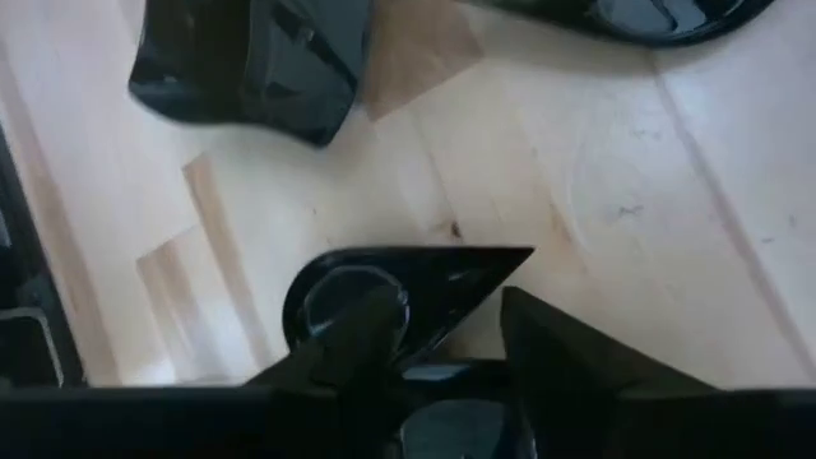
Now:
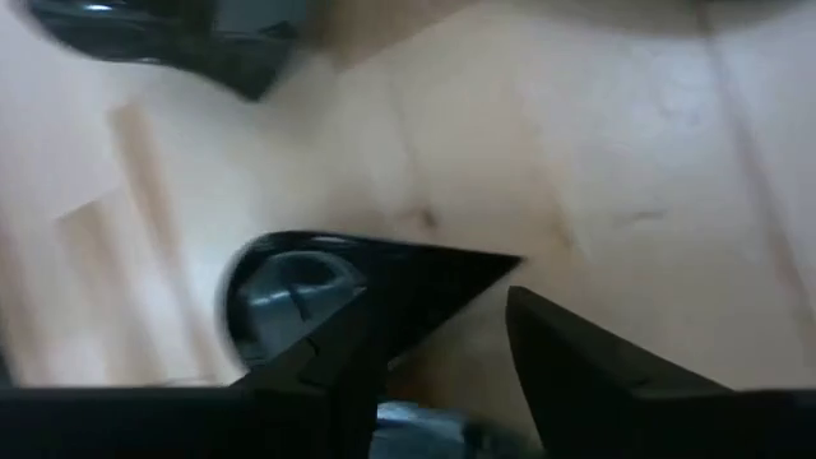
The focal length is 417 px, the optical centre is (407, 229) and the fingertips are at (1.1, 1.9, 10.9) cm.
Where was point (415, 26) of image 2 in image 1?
[433, 82]
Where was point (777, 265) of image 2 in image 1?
[734, 246]
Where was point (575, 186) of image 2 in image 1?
[569, 193]
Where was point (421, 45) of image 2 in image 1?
[439, 96]
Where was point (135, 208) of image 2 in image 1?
[207, 242]
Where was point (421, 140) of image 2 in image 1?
[444, 167]
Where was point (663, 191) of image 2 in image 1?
[639, 192]
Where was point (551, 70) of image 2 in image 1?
[542, 107]
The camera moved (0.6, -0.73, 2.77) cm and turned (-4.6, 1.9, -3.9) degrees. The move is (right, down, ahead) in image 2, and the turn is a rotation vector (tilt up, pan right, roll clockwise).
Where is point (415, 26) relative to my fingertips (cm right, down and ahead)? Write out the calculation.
In image 1: (433, 82)
Lens distortion: small
With the camera's turn undone = (433, 82) rotated by (4.6, -1.9, 3.9) degrees = (431, 45)
Disparity in y = 45 - 26 = 19 px
Pixels from centre = 45 - 229 = -184 px
Depth = (focal length * move down - pixels from centre * move ahead) / disparity = (417 * (-0.73) - (-184) * 2.77) / 19 = (-304.41 - (-509.68)) / 19 = 205.27 / 19 = 10.8 cm
Right of the camera = (x - centre x) * depth / focal length = (415 - 407) * 10.8 / 417 = 0.2 cm
Down from the camera = (y - centre y) * depth / focal length = (26 - 229) * 10.8 / 417 = -5.3 cm
From the fingertips = (right, down, depth) - fingertips = (0.2, -5.3, 10.8) - (1.1, 1.9, 10.9) = (-0.9, -7.2, -0.1) cm
Would the fingertips close on that exact spot? no
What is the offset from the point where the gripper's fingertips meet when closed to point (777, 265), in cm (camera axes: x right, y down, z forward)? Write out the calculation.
In image 1: (734, 246)
Lens distortion: small
With the camera's turn undone = (734, 246) rotated by (4.6, -1.9, 3.9) degrees = (711, 234)
Disparity in x = 711 - 777 = -66 px
Pixels from centre = 711 - 407 = 304 px
Depth = (focal length * move right - pixels from centre * move ahead) / disparity = (417 * 0.6 - 304 * 2.77) / (-66) = (250.2 - 842.08) / (-66) = -591.88 / (-66) = 9.0 cm
Right of the camera = (x - centre x) * depth / focal length = (777 - 407) * 9.0 / 417 = 8.0 cm
Down from the camera = (y - centre y) * depth / focal length = (265 - 229) * 9.0 / 417 = 0.8 cm
From the fingertips = (right, down, depth) - fingertips = (8.0, 0.8, 9.0) - (1.1, 1.9, 10.9) = (6.9, -1.1, -1.9) cm
Would the fingertips close on that exact spot? no
